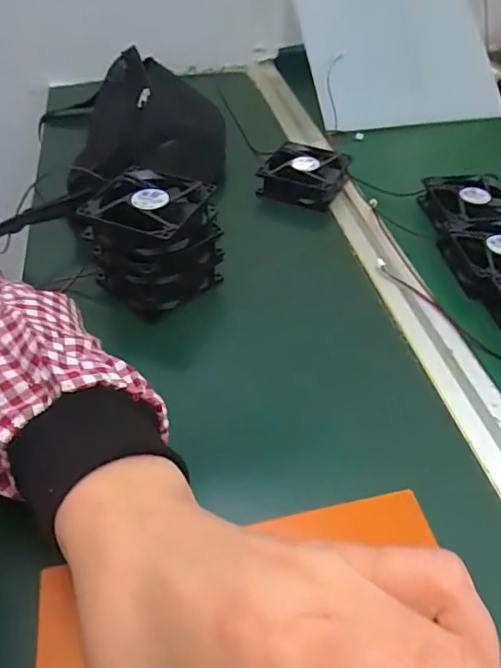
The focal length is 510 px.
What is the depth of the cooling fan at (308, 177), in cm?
54.2
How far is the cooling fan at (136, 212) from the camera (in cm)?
39.8
